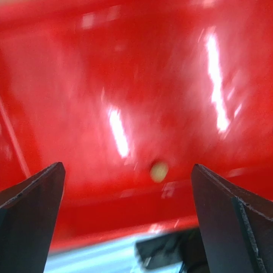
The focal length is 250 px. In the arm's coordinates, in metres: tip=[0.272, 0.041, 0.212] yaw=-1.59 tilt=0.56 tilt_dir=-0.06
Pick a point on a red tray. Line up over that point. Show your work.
Red tray: pixel (54, 85)
Going straight down, the gripper lands at: (125, 108)
Offset right in the image ≈ -0.094 m
Offset up in the image ≈ 0.030 m
Image right, in the arm's axes = (cos(yaw), sin(yaw)) = (cos(-1.59), sin(-1.59)) = (-0.019, -1.000)
Image up, in the arm's axes = (-sin(yaw), cos(yaw)) = (1.000, -0.019)
Move = offset right × image right + offset up × image up = -0.094 × (-0.019, -1.000) + 0.030 × (1.000, -0.019) = (0.032, 0.093) m
New position = tip + move = (0.272, 0.041) + (0.032, 0.093) = (0.304, 0.134) m
Distance to move = √(0.032² + 0.093²) = 0.098 m
Already lined up (within 0.02 m)? 0.098 ≥ 0.02, so no
